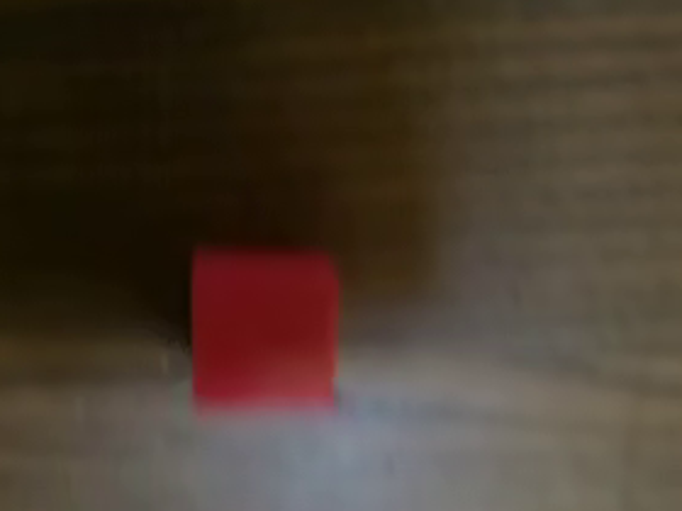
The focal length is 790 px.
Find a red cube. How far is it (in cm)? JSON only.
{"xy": [264, 290], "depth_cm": 14.1}
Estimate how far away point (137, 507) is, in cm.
17.6
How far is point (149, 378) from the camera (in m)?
0.17
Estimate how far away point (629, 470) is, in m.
0.19
